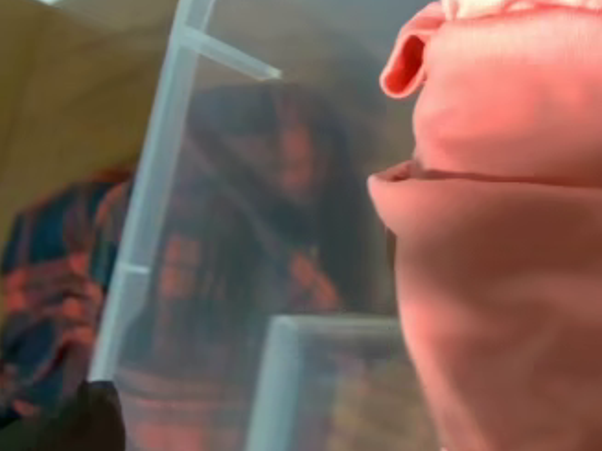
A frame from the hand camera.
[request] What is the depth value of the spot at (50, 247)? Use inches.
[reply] ~16.2 in
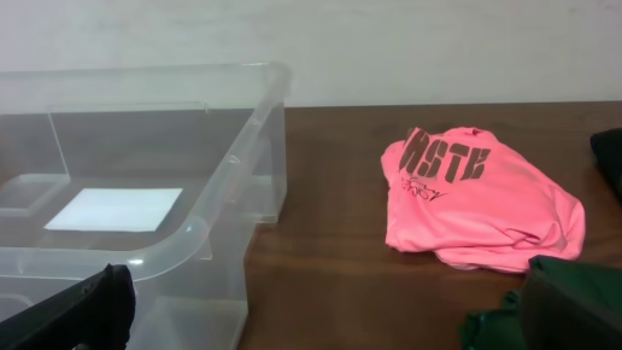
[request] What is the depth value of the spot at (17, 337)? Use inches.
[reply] ~2.6 in
